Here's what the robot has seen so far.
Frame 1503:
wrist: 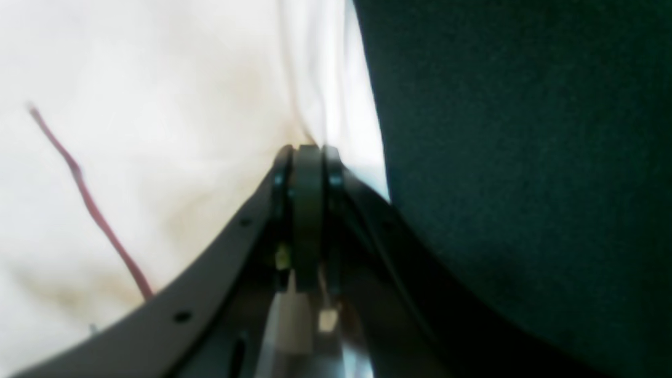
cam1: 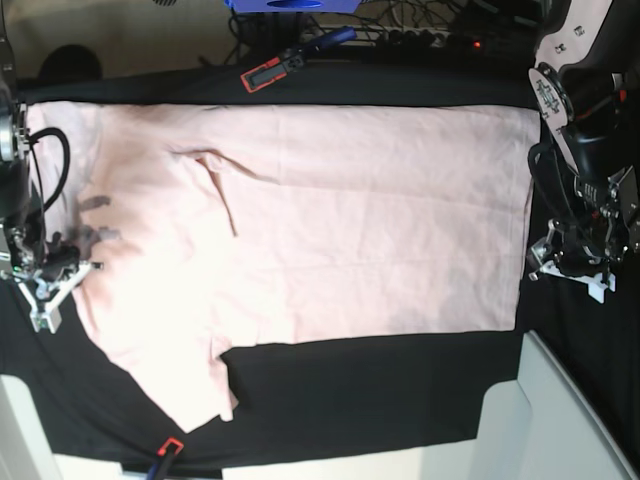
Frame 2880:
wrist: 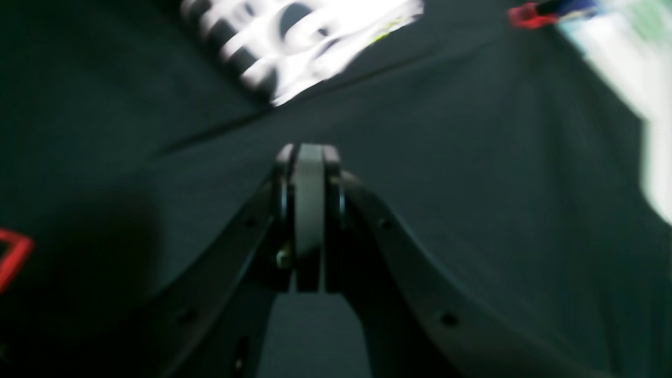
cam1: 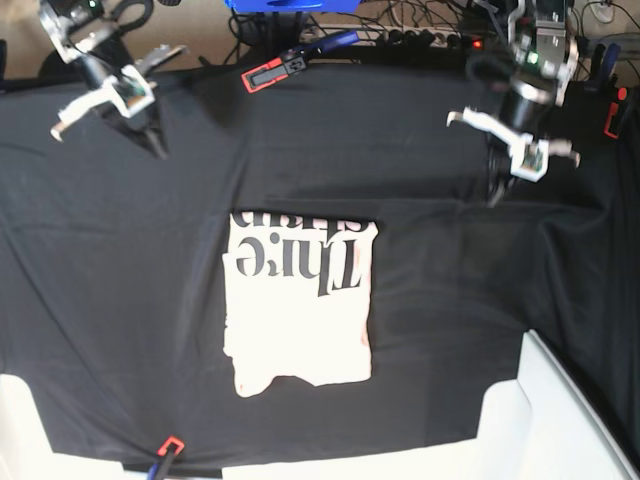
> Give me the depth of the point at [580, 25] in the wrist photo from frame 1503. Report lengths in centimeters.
11.5 centimeters
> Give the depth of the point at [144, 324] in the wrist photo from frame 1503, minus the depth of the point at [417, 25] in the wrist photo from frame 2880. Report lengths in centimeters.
-35.1 centimeters
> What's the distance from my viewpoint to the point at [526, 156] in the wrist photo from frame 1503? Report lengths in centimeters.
12.0 centimeters
